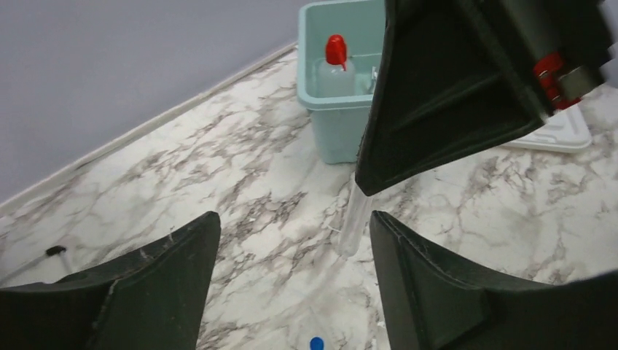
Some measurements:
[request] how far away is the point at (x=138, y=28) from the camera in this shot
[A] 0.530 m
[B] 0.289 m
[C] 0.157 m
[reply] [A] 0.530 m
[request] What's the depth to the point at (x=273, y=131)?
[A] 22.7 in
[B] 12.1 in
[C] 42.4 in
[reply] [A] 22.7 in
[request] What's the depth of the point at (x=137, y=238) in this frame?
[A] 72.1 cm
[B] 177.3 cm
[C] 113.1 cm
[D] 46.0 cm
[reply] [D] 46.0 cm
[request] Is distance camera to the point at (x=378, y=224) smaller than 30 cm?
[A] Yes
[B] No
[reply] [A] Yes
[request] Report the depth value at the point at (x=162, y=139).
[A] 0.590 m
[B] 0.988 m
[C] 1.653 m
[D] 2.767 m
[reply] [A] 0.590 m
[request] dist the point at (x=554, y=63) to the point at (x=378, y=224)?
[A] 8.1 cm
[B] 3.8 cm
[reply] [A] 8.1 cm
